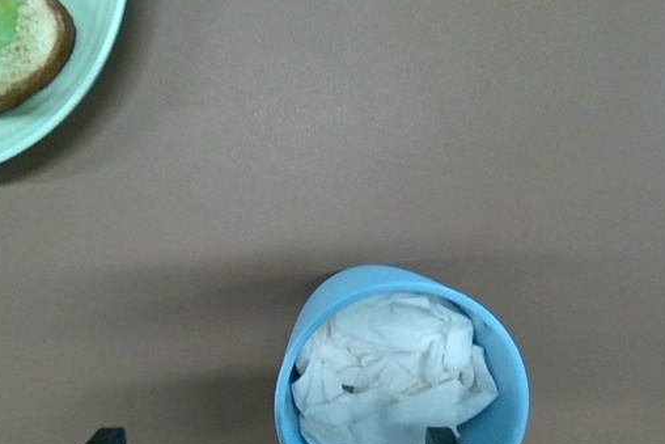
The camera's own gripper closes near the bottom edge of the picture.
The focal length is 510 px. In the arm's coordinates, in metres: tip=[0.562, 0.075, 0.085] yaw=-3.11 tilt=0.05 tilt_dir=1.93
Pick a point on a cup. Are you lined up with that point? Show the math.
Cup: at (492, 434)
Spot straight below the gripper: (277, 438)
Gap right in the picture ≈ 0.072 m
Gap up in the picture ≈ -0.003 m
Picture right, in the arm's axes = (cos(yaw), sin(yaw)) = (cos(-3.11), sin(-3.11)) = (-1.000, -0.032)
Picture up, in the arm's axes = (-sin(yaw), cos(yaw)) = (0.032, -1.000)
Move = gap right × picture right + gap up × picture up = 0.072 × (-1.000, -0.032) + (-0.003) × (0.032, -1.000) = (-0.072, 0.001) m
New position = tip + move = (0.562, 0.075) + (-0.072, 0.001) = (0.490, 0.076) m
Length of the move = √((-0.072)² + 0.001²) = 0.072 m
Lined up (within 0.02 m)? 0.072 ≥ 0.02, so no
